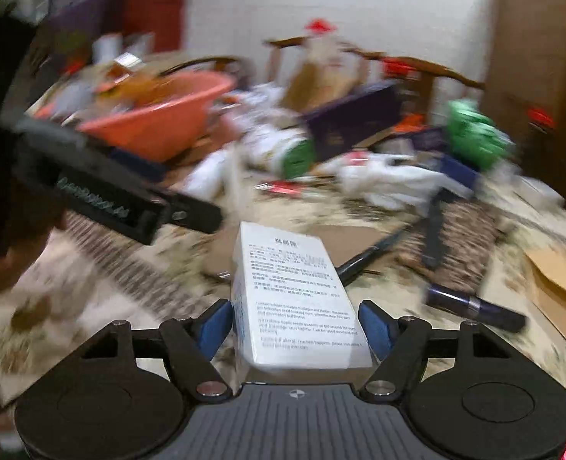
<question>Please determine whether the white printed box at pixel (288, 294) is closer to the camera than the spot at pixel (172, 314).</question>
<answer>yes</answer>
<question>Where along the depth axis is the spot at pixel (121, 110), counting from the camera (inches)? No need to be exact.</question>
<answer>Close to 11 inches.</answer>
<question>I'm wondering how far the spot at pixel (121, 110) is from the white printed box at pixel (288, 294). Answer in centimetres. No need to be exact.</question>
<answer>They're about 31 centimetres apart.</answer>
